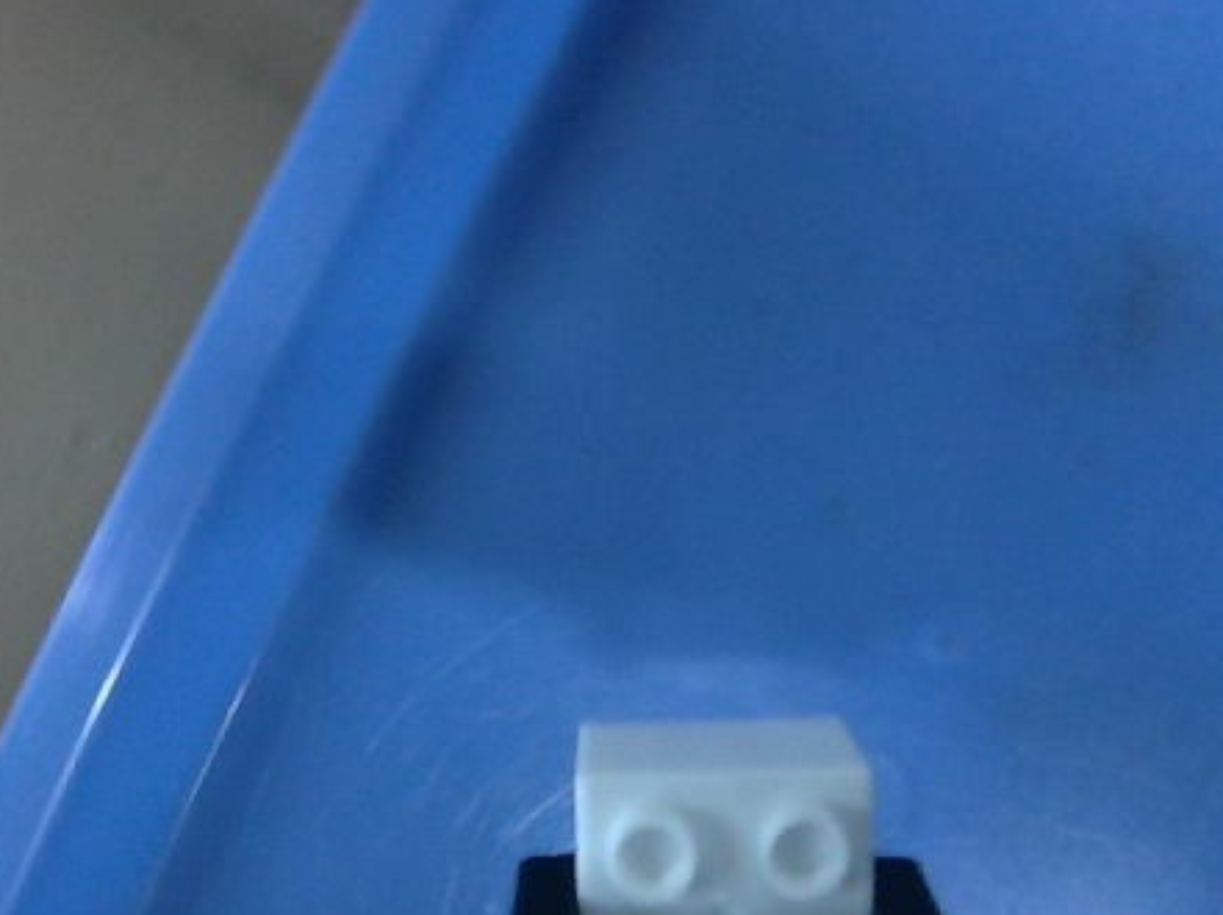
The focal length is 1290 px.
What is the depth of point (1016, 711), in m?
0.22
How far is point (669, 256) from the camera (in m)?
0.23
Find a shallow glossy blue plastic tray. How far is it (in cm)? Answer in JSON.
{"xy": [880, 262], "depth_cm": 22.3}
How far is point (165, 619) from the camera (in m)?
0.20
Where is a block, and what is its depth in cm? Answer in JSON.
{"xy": [719, 830], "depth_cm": 13.4}
